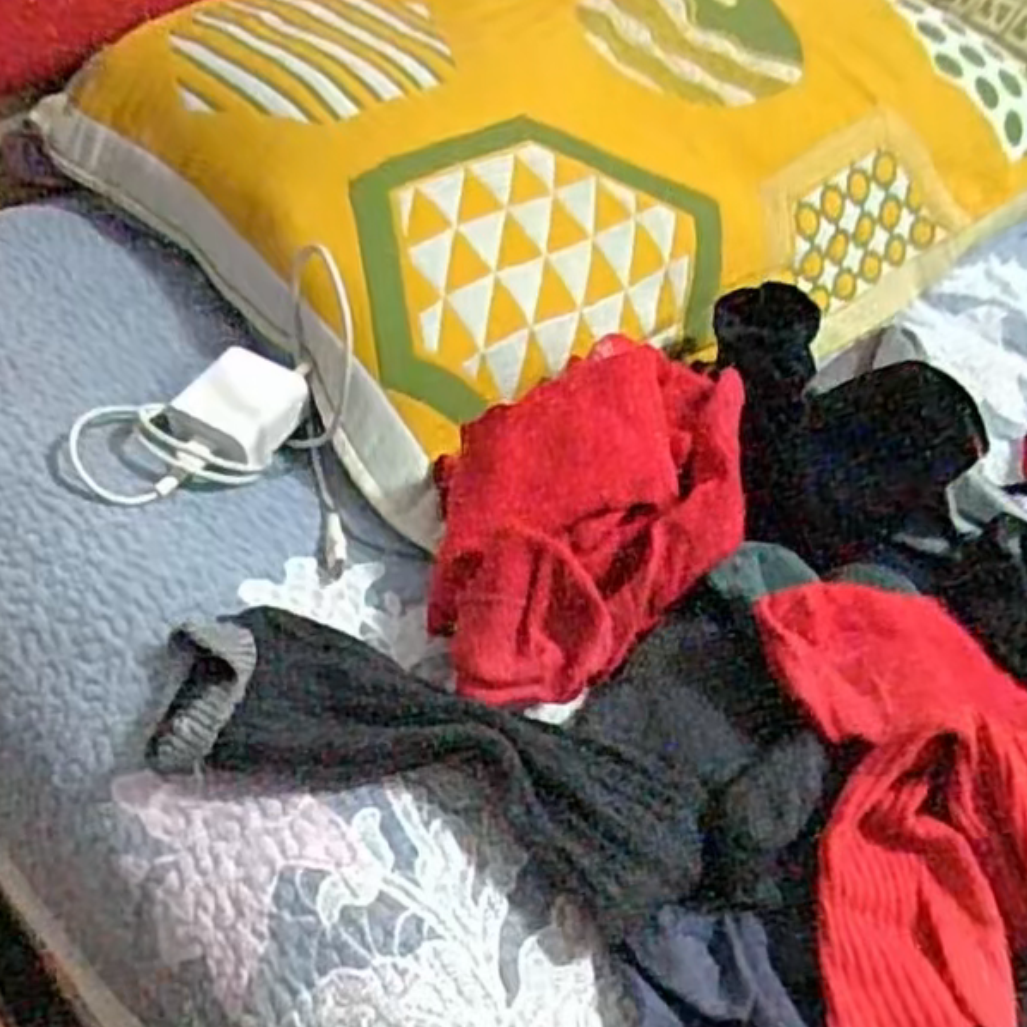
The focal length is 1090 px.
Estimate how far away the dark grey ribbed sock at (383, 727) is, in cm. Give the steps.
Endpoints: (181, 677), (700, 857)
Real size ≈ 19.6 cm
Size in pixels = √((700 − 181)² + (857 − 677)²) = 549 px
Depth = focal length × real size ÷ size in pixels = 1090 × 19.6 ÷ 549 = 38.9 cm
